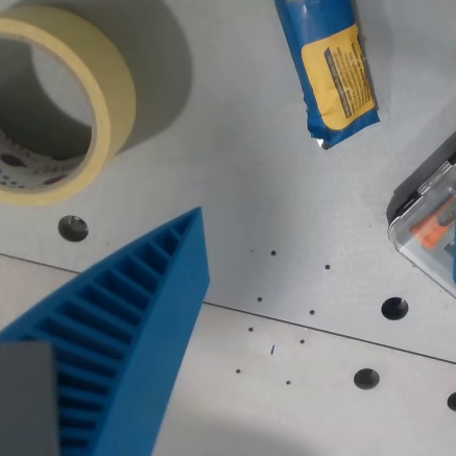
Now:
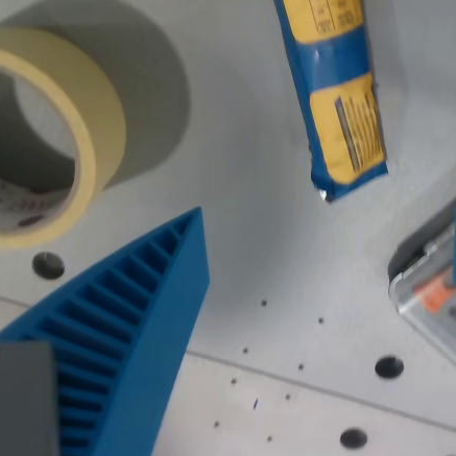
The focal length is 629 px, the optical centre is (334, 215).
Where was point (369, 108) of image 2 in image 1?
[357, 56]
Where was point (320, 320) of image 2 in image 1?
[327, 267]
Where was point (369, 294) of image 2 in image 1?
[371, 239]
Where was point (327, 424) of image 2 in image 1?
[340, 365]
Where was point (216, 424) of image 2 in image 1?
[238, 371]
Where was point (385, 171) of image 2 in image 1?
[377, 120]
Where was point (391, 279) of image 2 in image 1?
[390, 222]
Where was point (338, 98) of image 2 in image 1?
[327, 49]
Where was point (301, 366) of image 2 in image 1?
[312, 312]
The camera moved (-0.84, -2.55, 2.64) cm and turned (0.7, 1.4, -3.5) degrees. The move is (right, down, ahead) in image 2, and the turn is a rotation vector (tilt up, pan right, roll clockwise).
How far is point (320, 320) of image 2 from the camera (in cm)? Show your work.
Match in image 1: (327, 267)
Lens distortion: small
With the camera's turn undone = (327, 267) rotated by (-0.7, -1.4, 3.5) degrees = (308, 274)
Parallax in y = 274 − 320 = -46 px
Pixels from centre = 274 − 215 = 59 px
Depth = (focal length × move down − pixels from centre × move ahead) / parallax = (629 × (-2.55) − 59 × 2.64) / (-46) = (-1603.95 − 155.76) / (-46) = -1759.71 / (-46) = 38.3 cm
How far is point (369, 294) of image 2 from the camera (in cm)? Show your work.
Match in image 1: (371, 239)
Lens distortion: small
With the camera's turn undone = (371, 239) rotated by (-0.7, -1.4, 3.5) degrees = (354, 248)
Parallax in y = 248 − 294 = -46 px
Pixels from centre = 248 − 215 = 33 px
Depth = (focal length × move down − pixels from centre × move ahead) / parallax = (629 × (-2.55) − 33 × 2.64) / (-46) = (-1603.95 − 87.12) / (-46) = -1691.07 / (-46) = 36.8 cm
